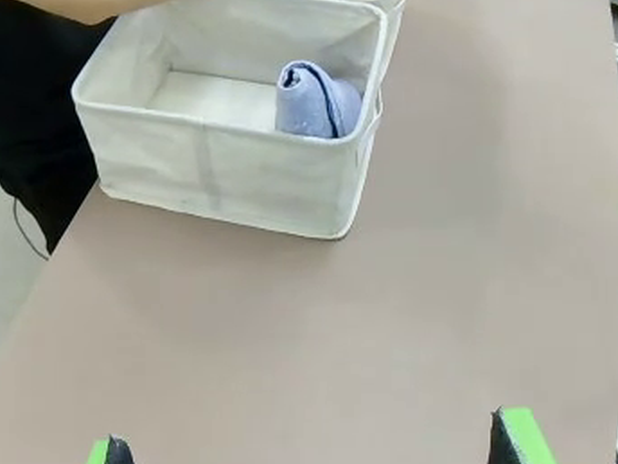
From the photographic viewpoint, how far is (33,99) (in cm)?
78.4

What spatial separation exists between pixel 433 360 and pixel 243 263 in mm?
210

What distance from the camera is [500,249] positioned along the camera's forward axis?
66.8 centimetres

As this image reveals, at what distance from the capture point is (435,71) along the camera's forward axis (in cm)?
82.2

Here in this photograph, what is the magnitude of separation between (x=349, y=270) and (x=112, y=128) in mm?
271

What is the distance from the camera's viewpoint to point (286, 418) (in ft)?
1.837

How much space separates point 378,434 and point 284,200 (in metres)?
0.237

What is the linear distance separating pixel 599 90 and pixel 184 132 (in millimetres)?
575

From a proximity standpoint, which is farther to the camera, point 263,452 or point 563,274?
point 563,274

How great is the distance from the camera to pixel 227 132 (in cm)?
56.9

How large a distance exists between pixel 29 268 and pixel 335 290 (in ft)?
4.150

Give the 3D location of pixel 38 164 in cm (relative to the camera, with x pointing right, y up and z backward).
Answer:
(-37.9, 9.8, -86.2)

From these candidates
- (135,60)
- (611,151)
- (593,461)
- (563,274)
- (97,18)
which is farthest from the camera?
(611,151)

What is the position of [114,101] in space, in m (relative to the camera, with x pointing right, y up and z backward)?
(-0.208, 0.142, -0.671)

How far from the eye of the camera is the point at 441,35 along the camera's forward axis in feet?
2.841

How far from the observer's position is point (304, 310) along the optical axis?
621mm

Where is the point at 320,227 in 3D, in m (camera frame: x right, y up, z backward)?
(0.012, 0.005, -0.651)

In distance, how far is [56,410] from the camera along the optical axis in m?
0.551

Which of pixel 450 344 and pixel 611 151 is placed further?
pixel 611 151

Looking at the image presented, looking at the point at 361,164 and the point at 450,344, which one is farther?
the point at 361,164

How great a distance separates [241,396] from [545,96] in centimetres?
54.6

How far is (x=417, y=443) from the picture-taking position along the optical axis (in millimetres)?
551

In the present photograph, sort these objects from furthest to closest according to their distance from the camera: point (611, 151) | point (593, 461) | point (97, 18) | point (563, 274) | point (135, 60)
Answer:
point (611, 151), point (135, 60), point (563, 274), point (97, 18), point (593, 461)
